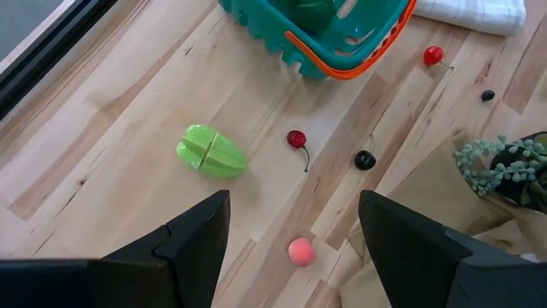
Question: Compare the depth of the tan cloth and the pink ball near 302,255. Which is farther?
Answer: The tan cloth is the farther one.

Question: Say the depth of the dark ball near 365,159.
Answer: I'd say 35 centimetres.

Question: How wide must the gripper open to fit around the pink ball near 302,255?
Answer: roughly 3 centimetres

Question: depth from camera for the red cherry near 297,139
Answer: It's 35 centimetres away.

Question: I want to know how far the tan cloth near 436,192 is from the pink ball near 302,255.
Answer: ~21 centimetres

